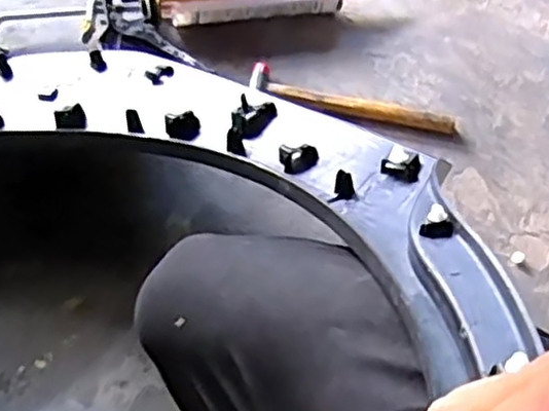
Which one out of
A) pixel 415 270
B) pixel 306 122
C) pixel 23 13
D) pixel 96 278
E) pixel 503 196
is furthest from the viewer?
pixel 23 13

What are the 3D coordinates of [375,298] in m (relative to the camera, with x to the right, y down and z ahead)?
(0.063, 0.058, 0.459)

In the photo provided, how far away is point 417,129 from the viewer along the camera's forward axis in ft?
2.853

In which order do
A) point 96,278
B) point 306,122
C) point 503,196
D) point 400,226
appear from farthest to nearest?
1. point 503,196
2. point 96,278
3. point 306,122
4. point 400,226

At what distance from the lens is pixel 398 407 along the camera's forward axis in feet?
1.319

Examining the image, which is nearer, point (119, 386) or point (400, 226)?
point (400, 226)

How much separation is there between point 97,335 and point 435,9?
0.622m

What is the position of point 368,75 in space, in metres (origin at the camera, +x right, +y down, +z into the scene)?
(0.116, -0.160, 0.914)

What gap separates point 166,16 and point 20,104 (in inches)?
9.11

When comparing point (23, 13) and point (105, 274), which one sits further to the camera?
point (23, 13)

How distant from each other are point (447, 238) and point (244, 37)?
556mm

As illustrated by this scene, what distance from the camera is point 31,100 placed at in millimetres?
812

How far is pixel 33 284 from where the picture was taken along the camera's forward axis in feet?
2.401

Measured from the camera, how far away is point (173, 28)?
0.941 meters

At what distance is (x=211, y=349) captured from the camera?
48.2cm

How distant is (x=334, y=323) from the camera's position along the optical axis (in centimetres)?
45.2

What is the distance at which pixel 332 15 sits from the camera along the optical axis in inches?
38.07

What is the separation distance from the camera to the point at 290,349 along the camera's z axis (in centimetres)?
45.3

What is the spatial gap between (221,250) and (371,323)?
0.129 metres

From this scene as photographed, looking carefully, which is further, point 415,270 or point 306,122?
point 306,122

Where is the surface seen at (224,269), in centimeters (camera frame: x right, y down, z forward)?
(-3.4, 4.4, 50.4)

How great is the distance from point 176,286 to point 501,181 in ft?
1.559

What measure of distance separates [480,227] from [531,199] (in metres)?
0.075
